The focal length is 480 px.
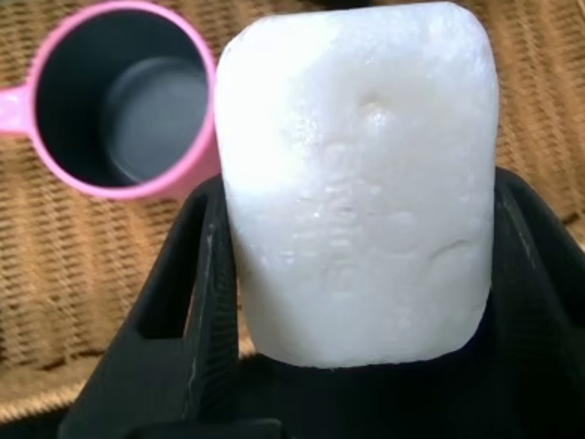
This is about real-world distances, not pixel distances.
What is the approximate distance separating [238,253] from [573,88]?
252 mm

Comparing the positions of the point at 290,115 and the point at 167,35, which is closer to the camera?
the point at 290,115

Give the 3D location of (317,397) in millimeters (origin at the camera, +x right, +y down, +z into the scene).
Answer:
(14, 98, 268)

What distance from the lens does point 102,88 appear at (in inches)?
9.88

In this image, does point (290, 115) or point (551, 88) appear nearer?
point (290, 115)

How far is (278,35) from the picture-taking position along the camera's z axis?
100 mm

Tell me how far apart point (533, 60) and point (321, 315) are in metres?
0.240

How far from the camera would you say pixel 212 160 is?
0.727ft

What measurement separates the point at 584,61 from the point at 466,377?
19.6cm

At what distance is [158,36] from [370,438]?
0.773 ft

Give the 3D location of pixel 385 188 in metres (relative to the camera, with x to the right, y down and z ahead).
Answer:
(0.020, -0.007, 0.103)

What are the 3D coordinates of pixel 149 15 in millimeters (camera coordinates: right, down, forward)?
(-62, -90, 211)

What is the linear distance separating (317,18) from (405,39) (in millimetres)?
20

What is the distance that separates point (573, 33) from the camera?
27.4 centimetres

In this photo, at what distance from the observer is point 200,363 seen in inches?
3.18

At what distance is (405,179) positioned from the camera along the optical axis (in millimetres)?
103

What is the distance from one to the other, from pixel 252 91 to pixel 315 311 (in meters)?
0.052

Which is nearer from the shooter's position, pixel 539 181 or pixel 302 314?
pixel 302 314

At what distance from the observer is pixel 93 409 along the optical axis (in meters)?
0.073

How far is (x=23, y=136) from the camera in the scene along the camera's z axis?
27.5cm

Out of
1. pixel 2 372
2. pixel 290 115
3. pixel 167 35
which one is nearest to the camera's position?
pixel 290 115

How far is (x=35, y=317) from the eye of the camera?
0.270 meters

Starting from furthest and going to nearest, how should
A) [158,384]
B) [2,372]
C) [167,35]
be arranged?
[2,372] → [167,35] → [158,384]
